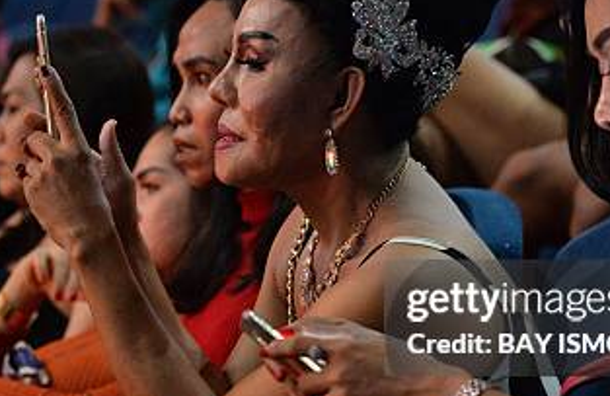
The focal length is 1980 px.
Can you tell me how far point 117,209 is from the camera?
2.57 metres

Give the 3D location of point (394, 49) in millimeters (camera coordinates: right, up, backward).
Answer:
(112, 184, -2464)

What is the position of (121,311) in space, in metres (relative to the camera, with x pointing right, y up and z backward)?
(-0.22, -0.14, -2.38)

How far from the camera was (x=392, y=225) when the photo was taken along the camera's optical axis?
97.1 inches

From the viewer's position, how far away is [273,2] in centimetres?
252

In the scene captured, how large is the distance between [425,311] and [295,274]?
1.25 ft

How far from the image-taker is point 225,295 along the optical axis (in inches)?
118

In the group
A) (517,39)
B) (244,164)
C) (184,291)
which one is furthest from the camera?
(517,39)

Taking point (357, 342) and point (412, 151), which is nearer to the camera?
point (357, 342)

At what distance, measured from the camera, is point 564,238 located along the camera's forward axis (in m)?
3.61

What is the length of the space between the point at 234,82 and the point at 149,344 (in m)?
0.37

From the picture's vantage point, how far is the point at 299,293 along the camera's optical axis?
262 cm

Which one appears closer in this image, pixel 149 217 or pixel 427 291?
pixel 427 291

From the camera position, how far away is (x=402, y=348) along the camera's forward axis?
6.79 ft

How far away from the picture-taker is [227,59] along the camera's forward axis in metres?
2.98

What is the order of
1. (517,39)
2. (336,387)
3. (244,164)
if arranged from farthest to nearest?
1. (517,39)
2. (244,164)
3. (336,387)

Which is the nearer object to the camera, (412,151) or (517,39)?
(412,151)

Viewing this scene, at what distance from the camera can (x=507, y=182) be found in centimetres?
357

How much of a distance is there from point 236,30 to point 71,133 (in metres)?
0.27

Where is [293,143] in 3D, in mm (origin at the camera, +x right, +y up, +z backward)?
(-15, 69, -2494)

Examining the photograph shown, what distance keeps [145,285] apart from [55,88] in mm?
297

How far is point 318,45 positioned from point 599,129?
1.22 feet

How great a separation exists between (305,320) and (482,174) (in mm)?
1597
